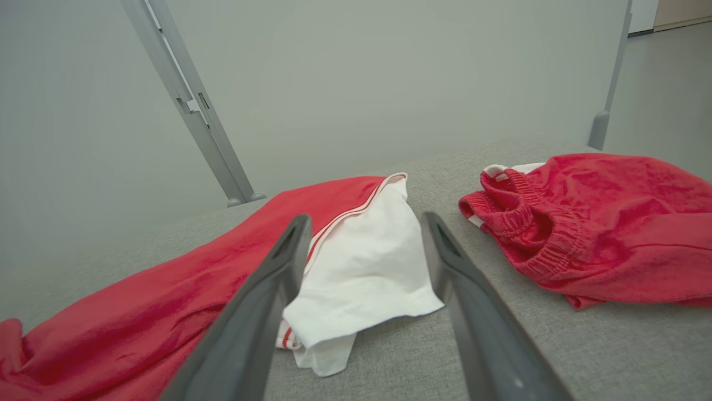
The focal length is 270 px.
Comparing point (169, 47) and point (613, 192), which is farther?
point (169, 47)

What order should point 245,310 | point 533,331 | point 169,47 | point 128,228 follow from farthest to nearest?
point 128,228
point 169,47
point 533,331
point 245,310

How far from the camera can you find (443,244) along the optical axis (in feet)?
0.30

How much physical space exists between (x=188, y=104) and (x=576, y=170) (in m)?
0.69

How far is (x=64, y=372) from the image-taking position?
0.17m

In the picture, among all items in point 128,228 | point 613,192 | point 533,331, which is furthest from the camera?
point 128,228

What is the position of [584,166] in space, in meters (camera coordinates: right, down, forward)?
(0.199, -0.029, 0.232)

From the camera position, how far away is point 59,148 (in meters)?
0.60

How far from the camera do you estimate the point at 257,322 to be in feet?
0.22

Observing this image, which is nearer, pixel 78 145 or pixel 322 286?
pixel 322 286

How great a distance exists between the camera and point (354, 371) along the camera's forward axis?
171mm

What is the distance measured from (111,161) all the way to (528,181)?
0.84 meters

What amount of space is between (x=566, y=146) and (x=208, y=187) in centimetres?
74.4

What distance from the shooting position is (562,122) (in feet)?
2.32

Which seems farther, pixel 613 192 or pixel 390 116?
pixel 390 116

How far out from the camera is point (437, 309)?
0.631 ft

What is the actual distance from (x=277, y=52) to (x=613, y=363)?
2.140ft

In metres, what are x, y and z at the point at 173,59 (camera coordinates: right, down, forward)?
(-0.374, -0.287, 0.551)

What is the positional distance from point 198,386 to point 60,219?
98.7cm

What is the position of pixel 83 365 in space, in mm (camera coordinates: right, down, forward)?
(-187, 114, 178)

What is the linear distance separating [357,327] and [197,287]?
0.13 meters

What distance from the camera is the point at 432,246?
0.09 meters

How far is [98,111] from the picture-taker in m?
0.58
